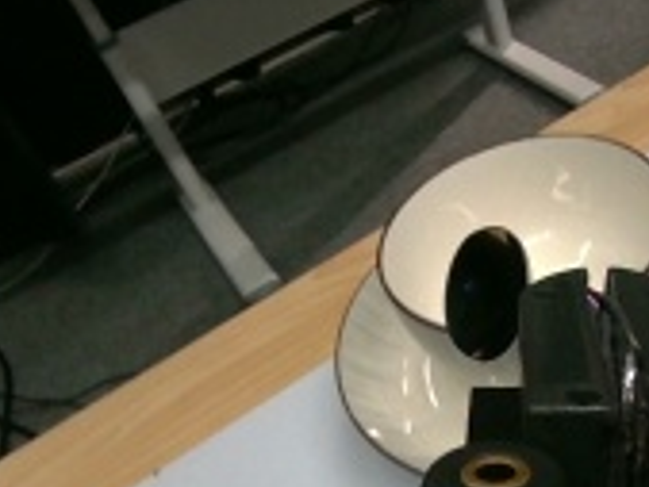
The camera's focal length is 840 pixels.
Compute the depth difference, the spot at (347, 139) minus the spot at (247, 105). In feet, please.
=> I'd say -1.0 feet.
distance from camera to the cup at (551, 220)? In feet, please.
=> Maybe 1.1 feet.
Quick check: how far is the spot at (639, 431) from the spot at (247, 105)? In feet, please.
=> Straight line: 7.1 feet.
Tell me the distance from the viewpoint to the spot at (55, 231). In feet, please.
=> 5.7 feet, roughly.
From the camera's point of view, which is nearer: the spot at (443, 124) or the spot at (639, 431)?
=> The spot at (639, 431).
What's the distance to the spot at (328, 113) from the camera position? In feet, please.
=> Estimated at 6.7 feet.
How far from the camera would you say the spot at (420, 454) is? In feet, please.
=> Estimated at 1.0 feet.
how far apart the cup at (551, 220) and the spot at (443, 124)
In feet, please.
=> Looks like 4.9 feet.
